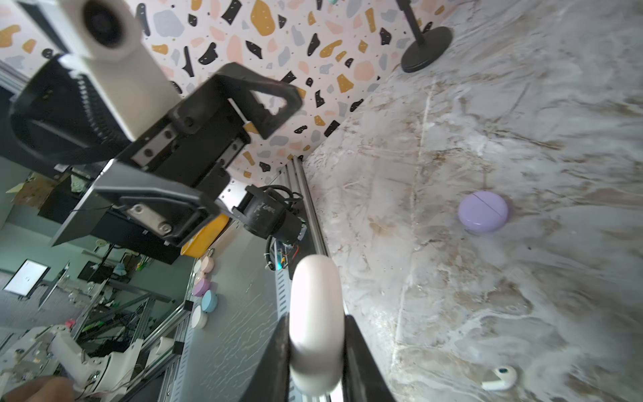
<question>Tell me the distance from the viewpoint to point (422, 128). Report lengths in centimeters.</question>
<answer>About 42.7 cm.</answer>
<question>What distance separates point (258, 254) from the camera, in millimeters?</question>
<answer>About 595 mm.</answer>
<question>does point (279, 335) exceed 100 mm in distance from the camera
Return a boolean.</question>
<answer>False</answer>
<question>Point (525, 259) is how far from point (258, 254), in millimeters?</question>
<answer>About 524 mm.</answer>
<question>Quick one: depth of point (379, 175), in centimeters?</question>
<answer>About 44.1 cm.</answer>
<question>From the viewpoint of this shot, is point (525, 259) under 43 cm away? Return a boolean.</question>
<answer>True</answer>
